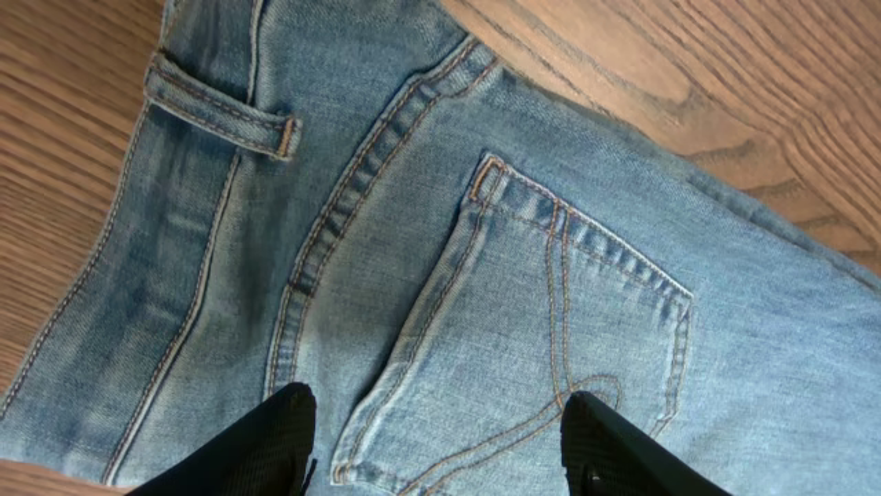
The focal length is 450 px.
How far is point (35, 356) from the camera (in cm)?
13.2
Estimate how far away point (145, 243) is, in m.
0.131
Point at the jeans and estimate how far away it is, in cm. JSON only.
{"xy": [405, 239], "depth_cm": 13.7}
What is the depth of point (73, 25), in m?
0.141
